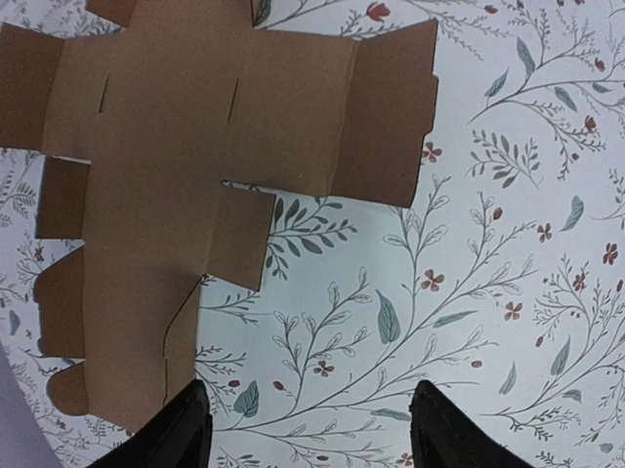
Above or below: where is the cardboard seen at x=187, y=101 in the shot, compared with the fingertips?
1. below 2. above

2.

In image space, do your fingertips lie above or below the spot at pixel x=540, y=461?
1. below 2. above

2.

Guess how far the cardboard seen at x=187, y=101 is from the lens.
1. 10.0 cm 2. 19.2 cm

2.

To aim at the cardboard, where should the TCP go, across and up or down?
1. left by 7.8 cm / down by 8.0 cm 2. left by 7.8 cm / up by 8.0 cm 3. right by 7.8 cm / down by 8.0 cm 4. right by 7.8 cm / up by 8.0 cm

2.

